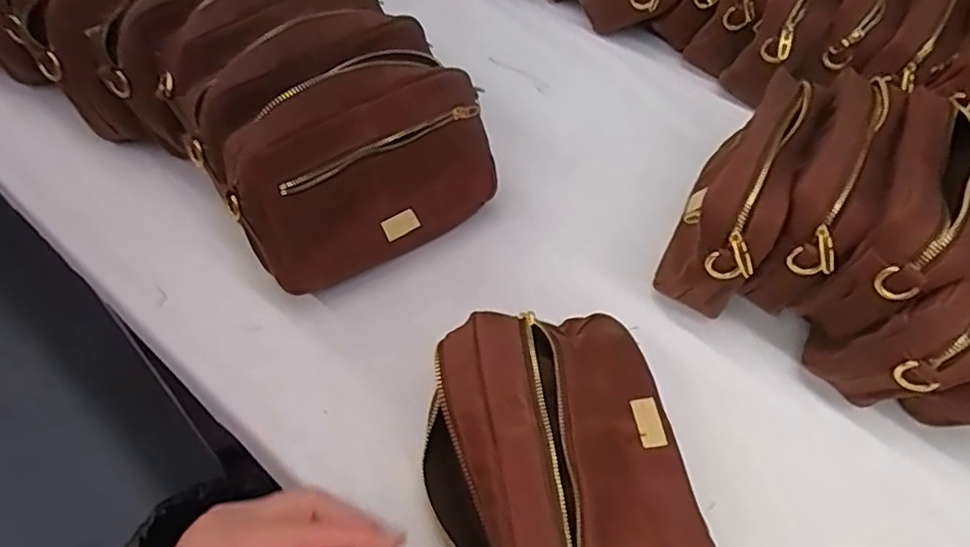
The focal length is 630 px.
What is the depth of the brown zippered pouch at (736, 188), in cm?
47.5
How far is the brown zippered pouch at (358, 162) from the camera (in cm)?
45.9
